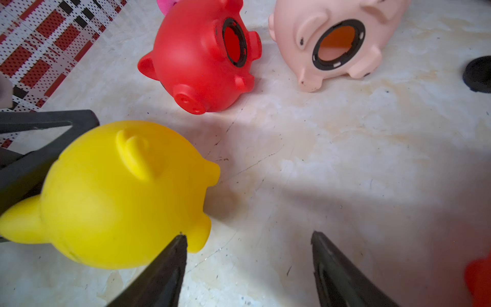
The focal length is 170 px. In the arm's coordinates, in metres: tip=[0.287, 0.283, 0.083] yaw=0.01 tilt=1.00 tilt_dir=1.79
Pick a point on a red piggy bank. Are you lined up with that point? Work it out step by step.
Red piggy bank: pixel (205, 51)
Going straight down, the gripper lands at: (271, 250)
Offset right in the image ~ -0.037 m
Offset up in the image ~ 0.149 m
Image right, in the arm's axes = (cos(yaw), sin(yaw)) = (cos(0.01), sin(0.01)) = (1.000, 0.010)
Image up, in the arm's axes = (-sin(yaw), cos(yaw)) = (-0.010, 1.000)
Move = offset right * image right + offset up * image up = -0.037 * (1.000, 0.010) + 0.149 * (-0.010, 1.000) = (-0.038, 0.149) m
New position = tip + move = (0.287, 0.283) + (-0.038, 0.149) = (0.249, 0.432) m
Length of the move = sqrt((-0.038)**2 + 0.149**2) = 0.154 m
Lined up (within 0.02 m)? 0.154 >= 0.02, so no
